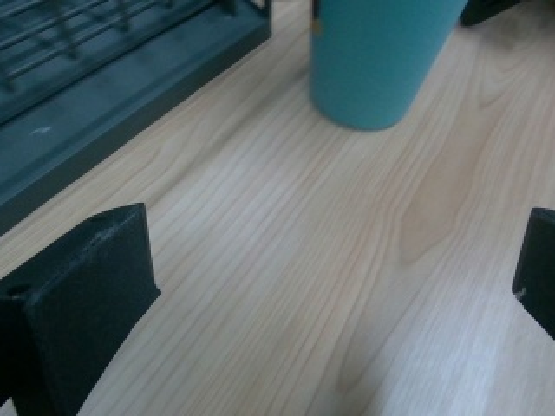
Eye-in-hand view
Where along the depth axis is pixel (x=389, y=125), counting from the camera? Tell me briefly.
Measured from the camera, pixel (x=389, y=125) is 206 mm away.
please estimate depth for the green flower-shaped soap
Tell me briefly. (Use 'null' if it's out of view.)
null
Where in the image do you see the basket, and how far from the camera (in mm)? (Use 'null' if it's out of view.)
(x=61, y=96), 179 mm
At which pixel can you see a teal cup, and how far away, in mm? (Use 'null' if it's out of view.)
(x=377, y=58), 166 mm
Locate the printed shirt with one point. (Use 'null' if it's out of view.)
null
